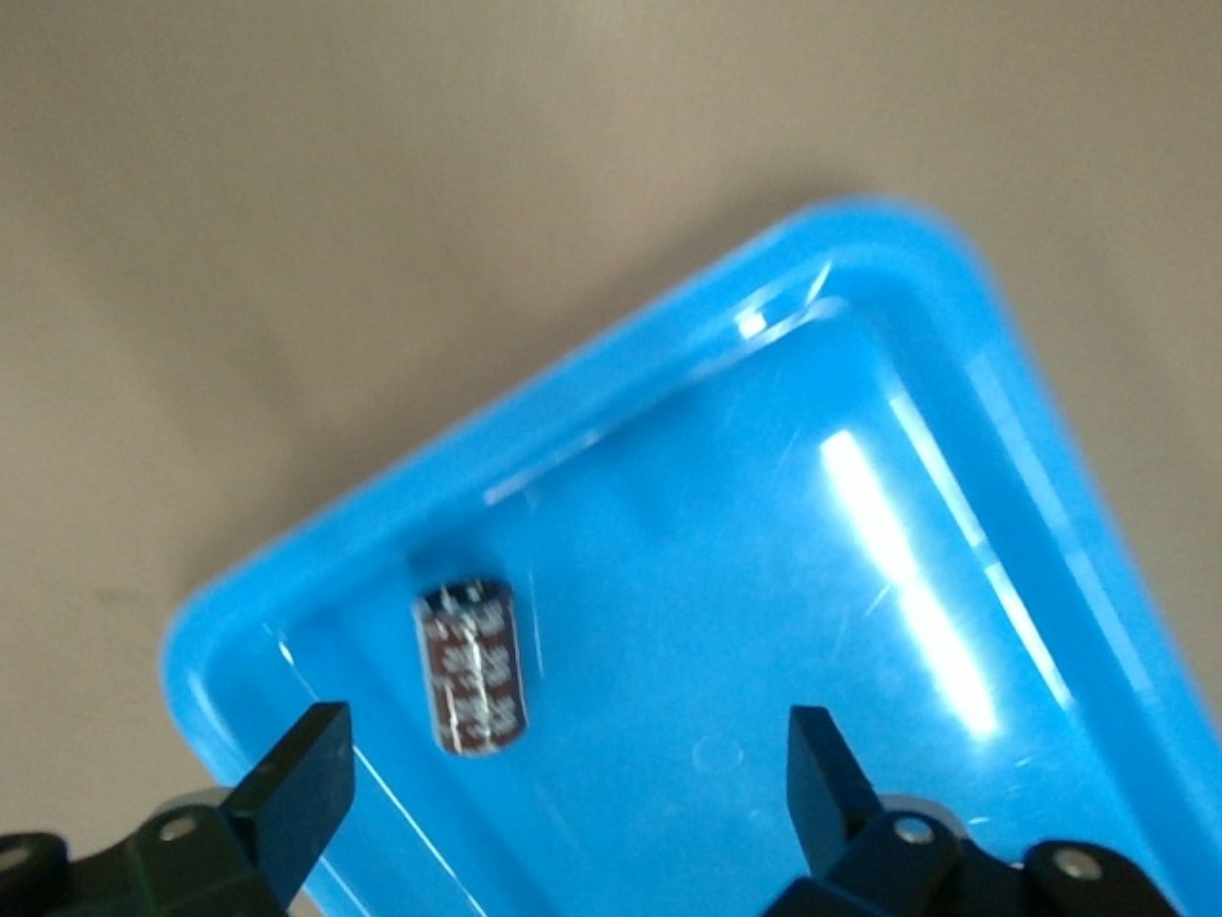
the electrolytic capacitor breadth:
2.7 centimeters
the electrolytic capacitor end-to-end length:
5.2 centimeters
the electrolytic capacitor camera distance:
21.3 centimeters
